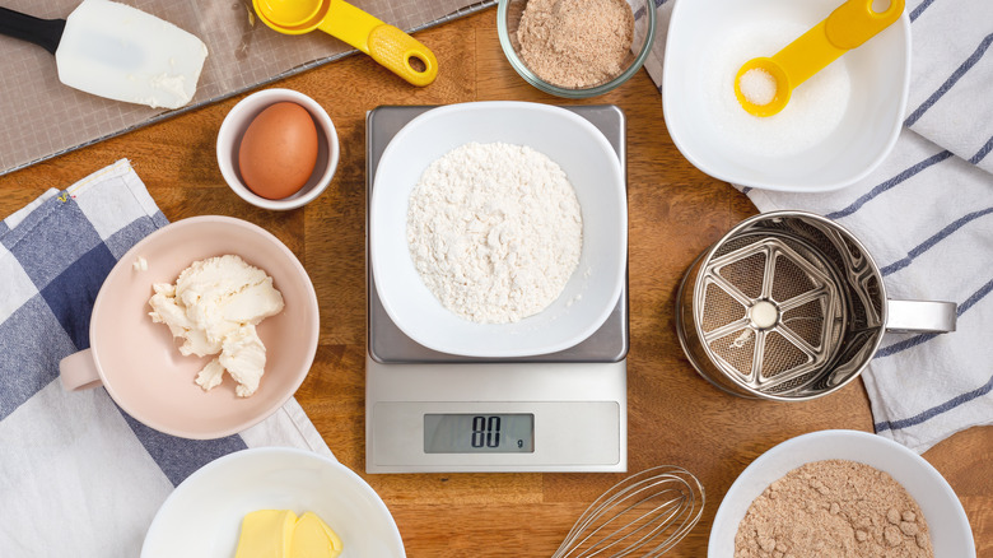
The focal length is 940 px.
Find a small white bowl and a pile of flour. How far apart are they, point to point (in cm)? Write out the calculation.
Small white bowl: pixel (591, 195), depth ≈ 51.0 cm
Pile of flour: pixel (494, 231), depth ≈ 49.9 cm
Difference across the image ≈ 5.6 cm
Depth difference = 51.0 − 49.9 = 1.1 cm
Distance = √(difference across the image² + depth difference²) = √(5.6² + 1.1²) = 5.7 cm
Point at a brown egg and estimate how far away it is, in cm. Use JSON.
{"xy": [278, 150], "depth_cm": 52.3}
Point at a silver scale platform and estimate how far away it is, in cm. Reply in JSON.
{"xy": [485, 389], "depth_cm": 55.8}
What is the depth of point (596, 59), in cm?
55.4
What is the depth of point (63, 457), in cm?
55.8
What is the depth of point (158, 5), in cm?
57.7
